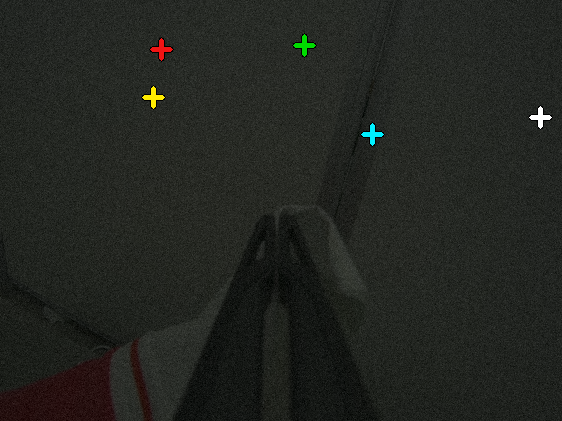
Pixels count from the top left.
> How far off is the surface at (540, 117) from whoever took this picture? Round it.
Roughly 38 cm
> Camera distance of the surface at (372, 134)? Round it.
Roughly 46 cm
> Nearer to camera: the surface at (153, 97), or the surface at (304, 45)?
The surface at (304, 45)
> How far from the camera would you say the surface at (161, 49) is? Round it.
Roughly 54 cm
